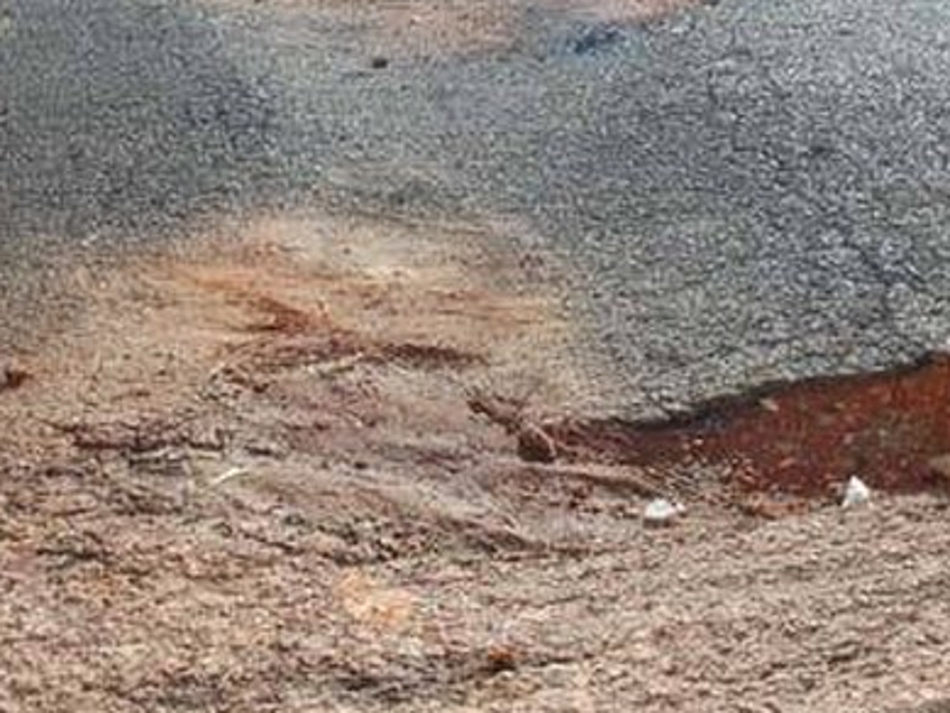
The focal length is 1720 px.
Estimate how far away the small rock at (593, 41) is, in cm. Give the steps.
Edge pixels: (571, 47), (620, 31)
Physical size ≈ 23.4 cm
Size in pixels = √((620 - 571)² + (47 - 31)²) = 52 px
Depth = focal length × physical size / size in pixels = 1720 × 23.4 / 52 = 774.0 cm
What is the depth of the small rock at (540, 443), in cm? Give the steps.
Edge pixels: (517, 449), (559, 449)
Physical size ≈ 11.3 cm
Size in pixels = 559 - 517 = 42 px
Depth = focal length × physical size / size in pixels = 1720 × 11.3 / 42 = 462.8 cm
